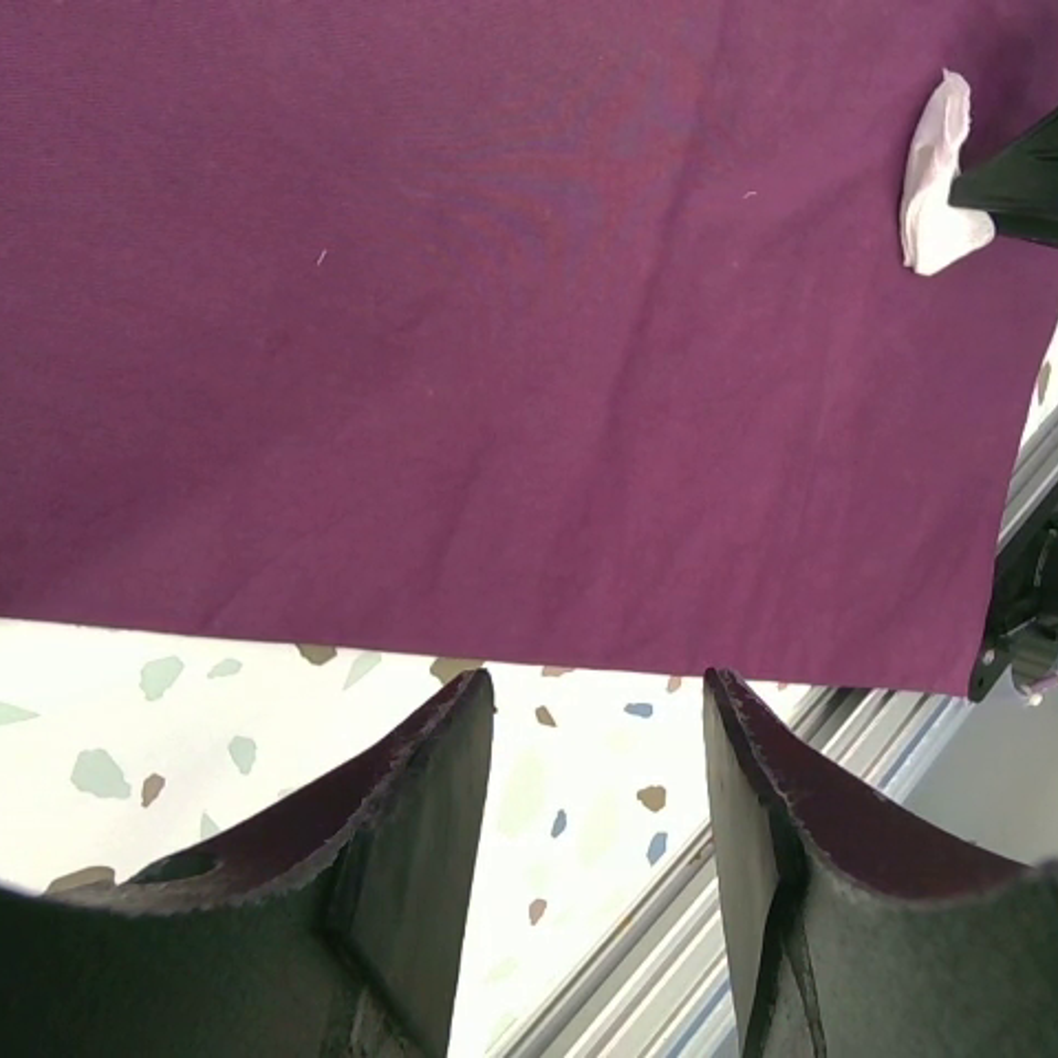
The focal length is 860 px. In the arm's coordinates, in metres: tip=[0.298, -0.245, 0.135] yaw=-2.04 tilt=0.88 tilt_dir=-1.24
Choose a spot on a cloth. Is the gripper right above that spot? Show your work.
Cloth: at (944, 232)
Spot straight below the gripper: (333, 539)
Error right in the picture ≈ 0.281 m
Error up in the picture ≈ 0.096 m
Picture right, in the arm's axes = (cos(yaw), sin(yaw)) = (cos(-2.04), sin(-2.04)) = (-0.452, -0.892)
Picture up, in the arm's axes = (-sin(yaw), cos(yaw)) = (0.892, -0.452)
Move = error right × picture right + error up × picture up = 0.281 × (-0.452, -0.892) + 0.096 × (0.892, -0.452) = (-0.041, -0.294) m
Goal = tip + move = (0.298, -0.245) + (-0.041, -0.294) = (0.257, -0.539) m
Length of the move = √((-0.041)² + (-0.294)²) = 0.297 m
Lined up (within 0.02 m)? 0.297 ≥ 0.02, so no
